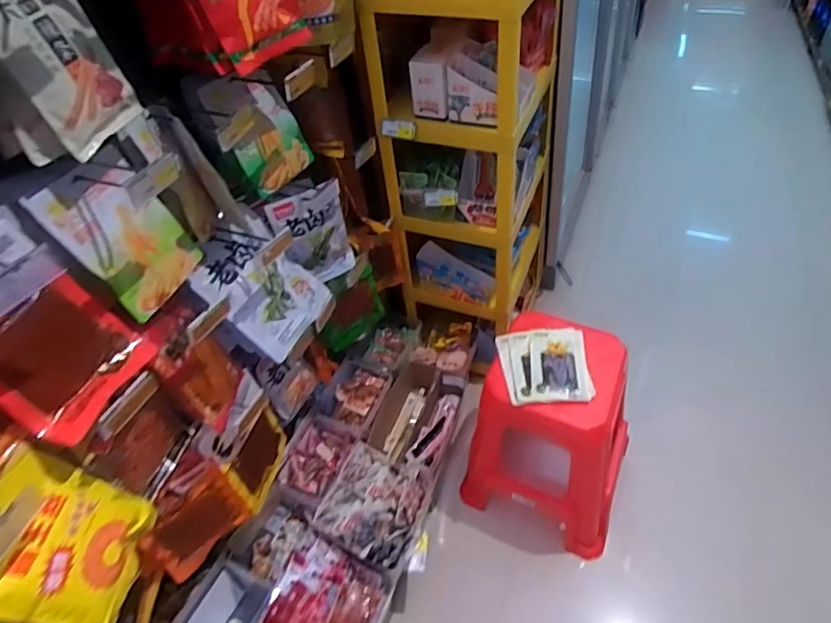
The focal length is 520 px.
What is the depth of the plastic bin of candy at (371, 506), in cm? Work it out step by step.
Edge pixels: (419, 465), (364, 562)
Physical span ≈ 27.2 cm
Apparent span = √((419 − 364)² + (562 − 465)²) = 112 px
Depth = focal length × physical span / apparent span = 520 × 27.2 / 112 = 126.3 cm
